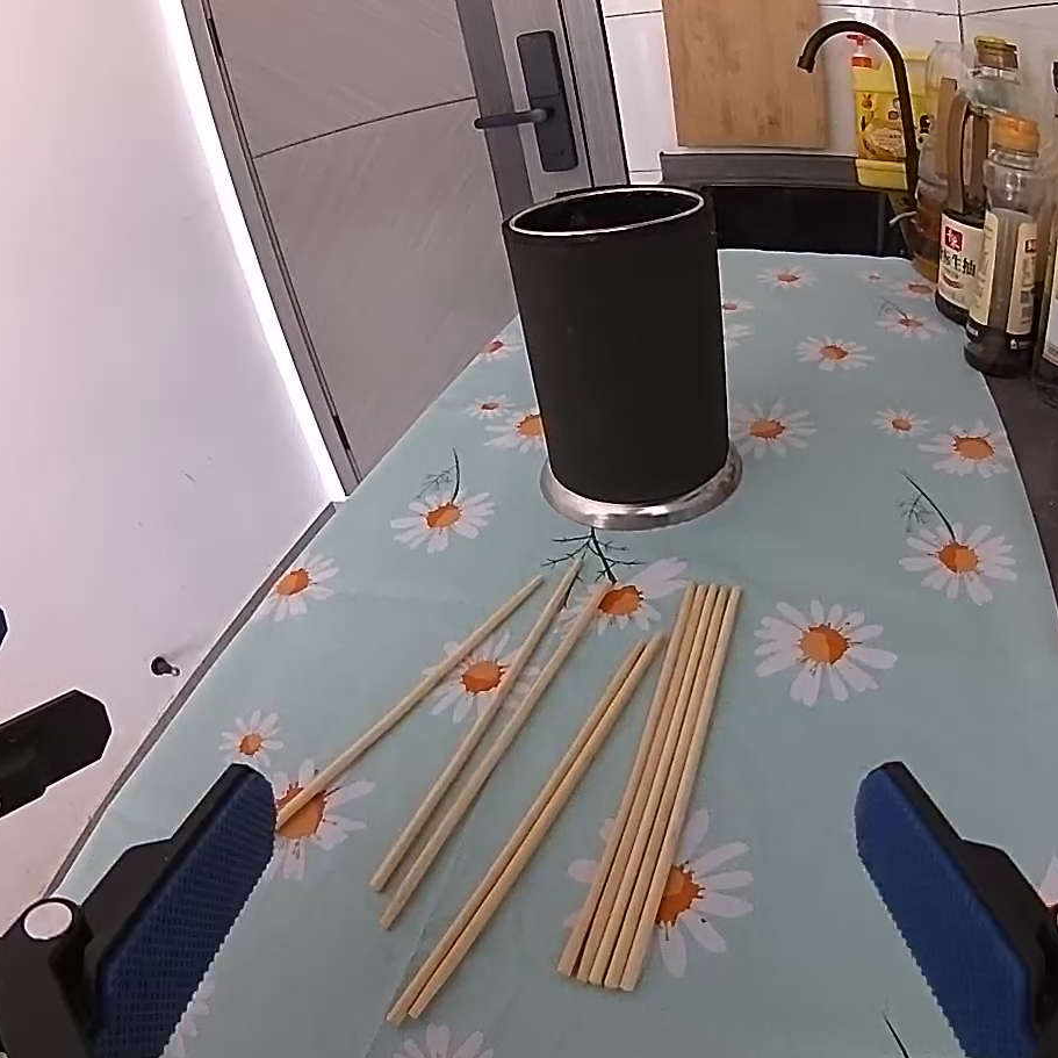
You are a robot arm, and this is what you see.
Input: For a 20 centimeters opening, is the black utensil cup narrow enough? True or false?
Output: True
